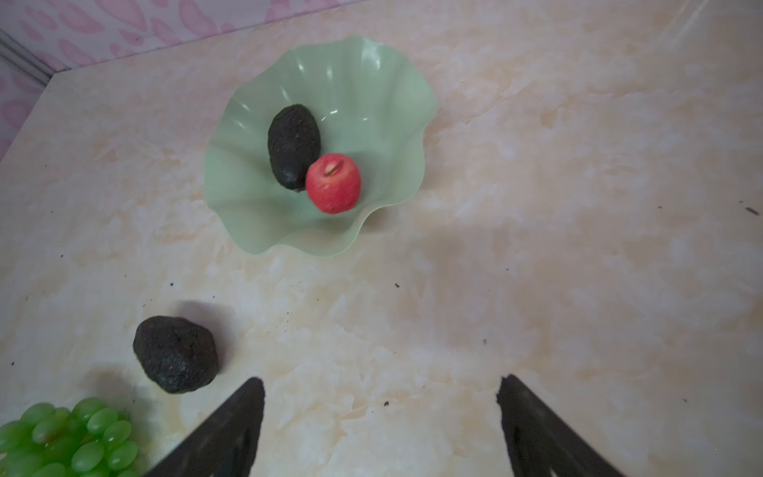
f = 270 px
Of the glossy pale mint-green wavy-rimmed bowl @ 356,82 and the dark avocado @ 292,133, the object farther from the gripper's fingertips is the glossy pale mint-green wavy-rimmed bowl.
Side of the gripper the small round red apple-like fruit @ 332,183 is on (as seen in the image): left
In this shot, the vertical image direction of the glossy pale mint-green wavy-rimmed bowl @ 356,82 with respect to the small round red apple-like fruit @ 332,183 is up.
